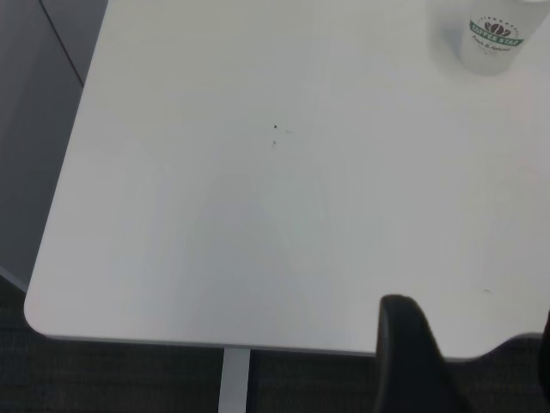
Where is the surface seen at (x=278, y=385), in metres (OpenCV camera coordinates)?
(-0.004, 0.385, 1.176)

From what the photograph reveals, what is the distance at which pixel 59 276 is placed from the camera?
49.9 cm

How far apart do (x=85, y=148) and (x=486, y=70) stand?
0.44 meters

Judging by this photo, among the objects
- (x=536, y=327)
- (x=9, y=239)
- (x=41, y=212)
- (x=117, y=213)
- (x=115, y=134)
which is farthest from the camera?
(x=41, y=212)

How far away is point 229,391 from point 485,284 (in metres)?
0.80

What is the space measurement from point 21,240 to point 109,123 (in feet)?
1.78

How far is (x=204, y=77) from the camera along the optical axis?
597 mm

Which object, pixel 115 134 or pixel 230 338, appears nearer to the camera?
pixel 230 338

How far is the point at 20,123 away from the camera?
0.94m

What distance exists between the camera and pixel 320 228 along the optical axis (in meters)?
0.52

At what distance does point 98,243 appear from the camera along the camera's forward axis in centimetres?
51.3

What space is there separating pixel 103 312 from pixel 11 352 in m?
0.90

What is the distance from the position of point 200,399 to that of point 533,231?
875 millimetres

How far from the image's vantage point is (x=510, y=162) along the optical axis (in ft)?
1.78

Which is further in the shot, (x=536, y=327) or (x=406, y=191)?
(x=406, y=191)

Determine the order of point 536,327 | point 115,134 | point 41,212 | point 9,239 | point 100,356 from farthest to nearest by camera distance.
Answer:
1. point 100,356
2. point 41,212
3. point 9,239
4. point 115,134
5. point 536,327

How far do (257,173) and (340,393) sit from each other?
78.1 cm

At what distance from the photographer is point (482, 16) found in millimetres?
520

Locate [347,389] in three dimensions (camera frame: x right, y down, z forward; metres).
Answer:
(0.148, 0.391, 1.172)

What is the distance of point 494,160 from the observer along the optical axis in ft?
1.78

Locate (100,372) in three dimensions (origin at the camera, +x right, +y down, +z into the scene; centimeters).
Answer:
(-40.8, 36.0, 119.9)

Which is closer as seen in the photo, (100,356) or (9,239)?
(9,239)

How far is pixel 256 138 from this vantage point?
0.56 m
